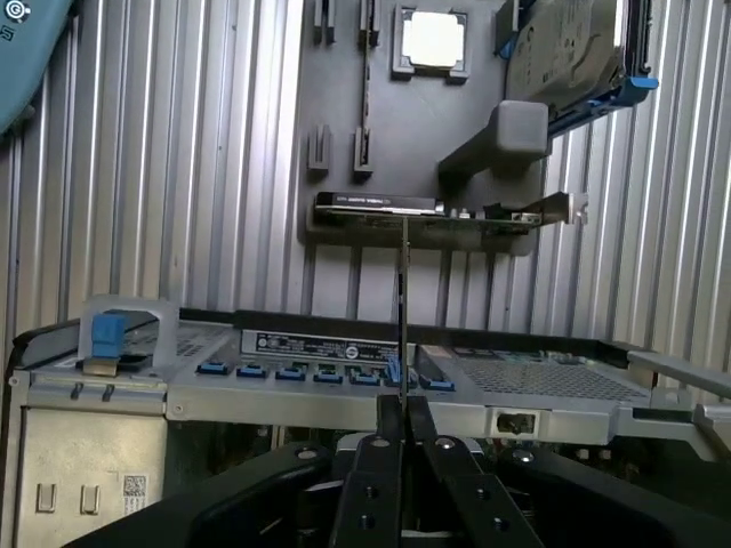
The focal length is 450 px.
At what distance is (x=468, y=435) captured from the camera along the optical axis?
0.23 meters

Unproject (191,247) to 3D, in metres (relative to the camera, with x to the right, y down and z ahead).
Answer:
(-0.145, -0.027, 0.375)

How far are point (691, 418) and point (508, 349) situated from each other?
14.5 cm

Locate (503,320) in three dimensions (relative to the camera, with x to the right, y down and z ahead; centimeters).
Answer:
(12.4, 3.7, 40.2)

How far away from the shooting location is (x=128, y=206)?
1.204 feet

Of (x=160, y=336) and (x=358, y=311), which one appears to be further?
(x=358, y=311)

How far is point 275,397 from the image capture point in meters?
0.22

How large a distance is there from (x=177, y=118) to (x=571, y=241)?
35.7cm

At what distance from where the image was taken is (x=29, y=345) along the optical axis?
0.21 meters

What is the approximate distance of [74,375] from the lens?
0.702ft

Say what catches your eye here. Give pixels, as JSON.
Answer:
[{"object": "ram", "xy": [406, 308]}]

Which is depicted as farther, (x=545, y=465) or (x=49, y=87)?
(x=49, y=87)

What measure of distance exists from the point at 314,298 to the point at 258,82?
0.19m

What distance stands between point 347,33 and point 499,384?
0.30 m

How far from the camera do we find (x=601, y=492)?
8.6 centimetres

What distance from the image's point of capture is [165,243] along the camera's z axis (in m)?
0.37

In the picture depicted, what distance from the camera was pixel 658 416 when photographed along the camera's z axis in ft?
0.83

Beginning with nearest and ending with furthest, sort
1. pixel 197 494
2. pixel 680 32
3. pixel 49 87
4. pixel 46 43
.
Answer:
pixel 197 494
pixel 46 43
pixel 49 87
pixel 680 32
